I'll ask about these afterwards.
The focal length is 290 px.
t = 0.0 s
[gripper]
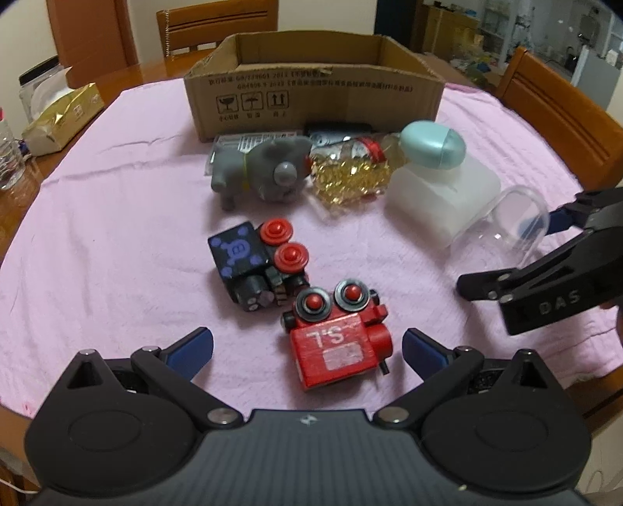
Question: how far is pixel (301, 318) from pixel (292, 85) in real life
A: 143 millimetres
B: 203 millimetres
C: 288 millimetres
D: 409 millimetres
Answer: B

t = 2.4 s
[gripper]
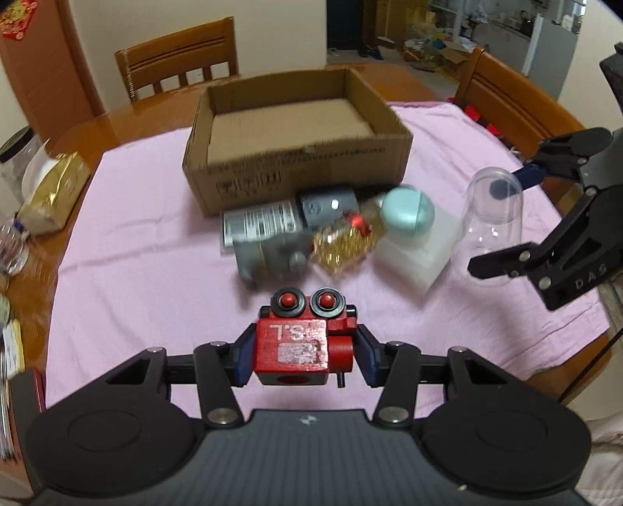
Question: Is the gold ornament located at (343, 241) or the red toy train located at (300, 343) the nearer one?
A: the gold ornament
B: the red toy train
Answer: B

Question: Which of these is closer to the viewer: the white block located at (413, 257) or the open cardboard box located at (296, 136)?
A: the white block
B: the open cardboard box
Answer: A

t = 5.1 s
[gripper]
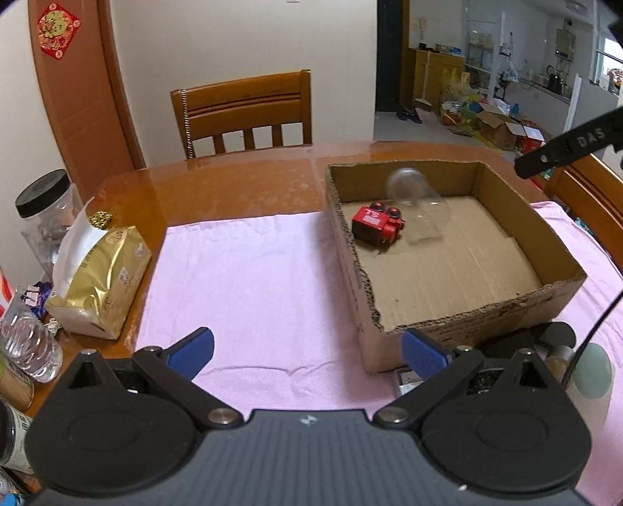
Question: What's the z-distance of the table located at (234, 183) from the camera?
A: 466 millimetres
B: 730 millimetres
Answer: A

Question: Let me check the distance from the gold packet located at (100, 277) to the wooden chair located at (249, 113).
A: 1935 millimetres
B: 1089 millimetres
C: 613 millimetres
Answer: C

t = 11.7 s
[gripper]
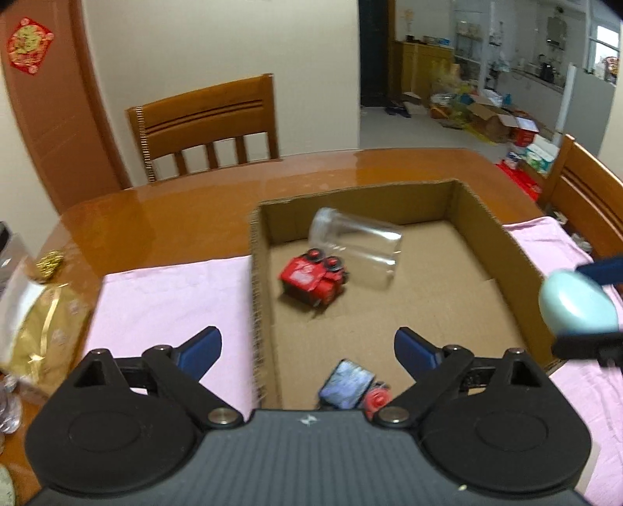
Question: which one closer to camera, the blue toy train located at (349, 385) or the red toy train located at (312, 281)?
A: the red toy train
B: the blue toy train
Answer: B

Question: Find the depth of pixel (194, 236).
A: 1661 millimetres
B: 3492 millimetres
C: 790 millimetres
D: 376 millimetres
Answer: D

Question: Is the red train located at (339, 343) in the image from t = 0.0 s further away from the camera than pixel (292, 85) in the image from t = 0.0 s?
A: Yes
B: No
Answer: B

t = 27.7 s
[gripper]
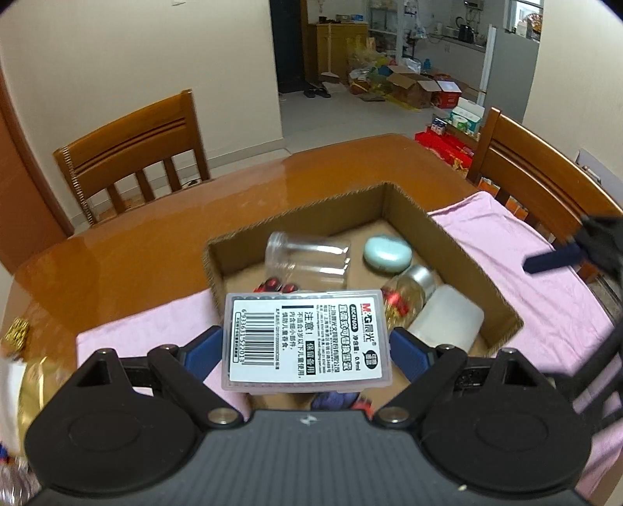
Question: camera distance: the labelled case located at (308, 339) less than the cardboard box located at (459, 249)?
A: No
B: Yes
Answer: B

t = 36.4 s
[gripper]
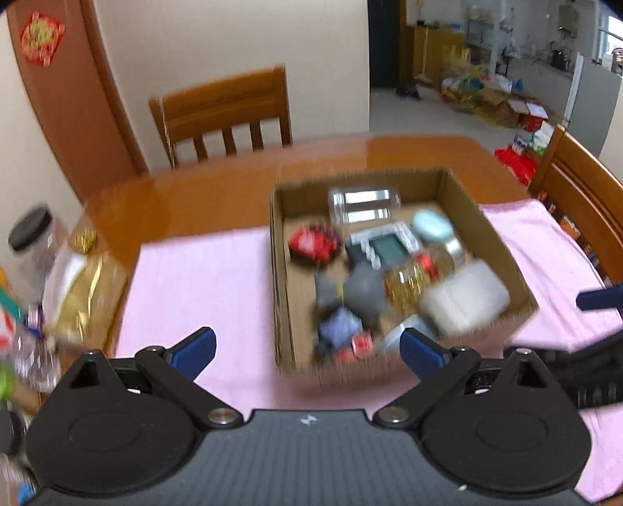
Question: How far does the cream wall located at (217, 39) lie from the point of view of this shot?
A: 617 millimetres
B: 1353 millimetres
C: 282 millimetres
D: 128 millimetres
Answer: B

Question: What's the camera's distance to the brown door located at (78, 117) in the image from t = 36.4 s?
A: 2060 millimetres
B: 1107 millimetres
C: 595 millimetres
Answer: B

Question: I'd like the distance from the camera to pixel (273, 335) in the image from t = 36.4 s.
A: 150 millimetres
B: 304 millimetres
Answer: B

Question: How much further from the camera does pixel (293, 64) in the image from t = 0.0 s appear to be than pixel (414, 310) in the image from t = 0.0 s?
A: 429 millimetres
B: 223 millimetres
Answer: B

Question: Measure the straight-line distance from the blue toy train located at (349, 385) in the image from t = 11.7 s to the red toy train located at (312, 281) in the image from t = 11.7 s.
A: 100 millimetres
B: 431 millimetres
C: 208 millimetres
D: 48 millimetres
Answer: A

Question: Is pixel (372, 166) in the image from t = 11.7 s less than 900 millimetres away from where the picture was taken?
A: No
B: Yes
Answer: B

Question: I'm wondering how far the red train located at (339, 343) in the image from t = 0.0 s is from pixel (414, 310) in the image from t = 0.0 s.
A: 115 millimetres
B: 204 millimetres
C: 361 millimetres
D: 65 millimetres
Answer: D

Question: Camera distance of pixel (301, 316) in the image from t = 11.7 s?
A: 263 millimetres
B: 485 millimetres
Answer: A

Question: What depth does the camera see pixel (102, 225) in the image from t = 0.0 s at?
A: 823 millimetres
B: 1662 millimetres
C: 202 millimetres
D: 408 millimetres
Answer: C

